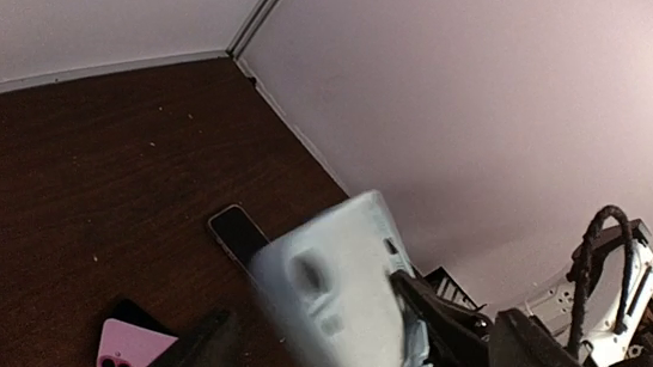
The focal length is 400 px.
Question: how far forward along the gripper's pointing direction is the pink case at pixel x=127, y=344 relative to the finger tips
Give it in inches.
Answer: 5.7 in ahead.

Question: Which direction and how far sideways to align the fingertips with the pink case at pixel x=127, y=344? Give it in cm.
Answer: That's 25.6 cm left.

